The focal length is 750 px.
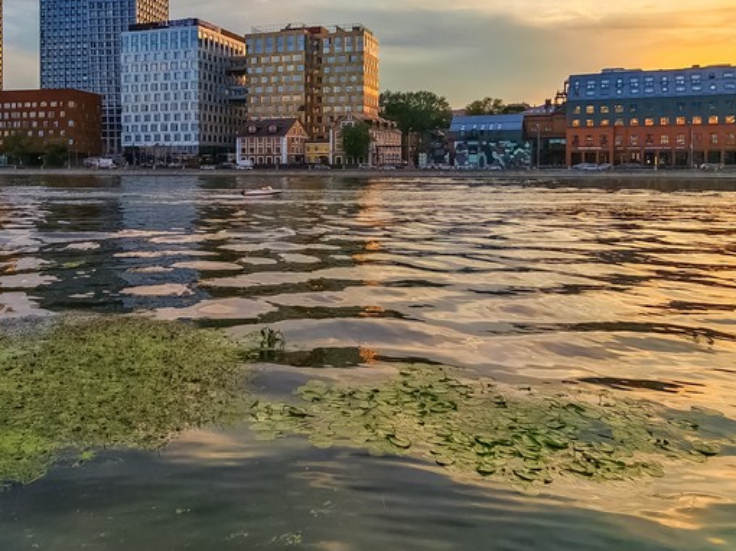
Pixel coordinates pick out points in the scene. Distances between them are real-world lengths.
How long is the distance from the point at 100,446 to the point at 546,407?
16.6 feet

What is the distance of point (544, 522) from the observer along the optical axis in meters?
6.36

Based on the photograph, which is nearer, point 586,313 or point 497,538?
point 497,538

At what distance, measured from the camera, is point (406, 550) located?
5792mm

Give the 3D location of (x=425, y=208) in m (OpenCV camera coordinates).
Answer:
(3.59, -4.79, 52.64)

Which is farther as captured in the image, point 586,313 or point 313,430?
point 586,313

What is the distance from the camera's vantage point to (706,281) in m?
20.1

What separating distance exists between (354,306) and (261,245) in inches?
491

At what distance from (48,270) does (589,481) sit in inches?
662

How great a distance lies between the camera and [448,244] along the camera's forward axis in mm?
28883

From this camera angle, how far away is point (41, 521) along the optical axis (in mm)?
5815

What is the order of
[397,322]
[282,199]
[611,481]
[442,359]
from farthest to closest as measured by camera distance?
[282,199]
[397,322]
[442,359]
[611,481]

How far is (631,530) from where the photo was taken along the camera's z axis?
633 cm

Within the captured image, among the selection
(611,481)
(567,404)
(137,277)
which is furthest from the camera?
(137,277)

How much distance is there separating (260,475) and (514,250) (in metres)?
21.2

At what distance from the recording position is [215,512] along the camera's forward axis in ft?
20.3

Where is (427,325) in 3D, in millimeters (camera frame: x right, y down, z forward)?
(967, 840, 13954)

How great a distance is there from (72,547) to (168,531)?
28.0 inches

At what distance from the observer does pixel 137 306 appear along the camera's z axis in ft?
49.1

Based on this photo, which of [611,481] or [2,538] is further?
[611,481]

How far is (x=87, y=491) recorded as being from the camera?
21.0ft

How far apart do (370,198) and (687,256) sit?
136 feet

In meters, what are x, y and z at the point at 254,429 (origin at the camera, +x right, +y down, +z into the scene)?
(-1.27, 1.62, 8.15)
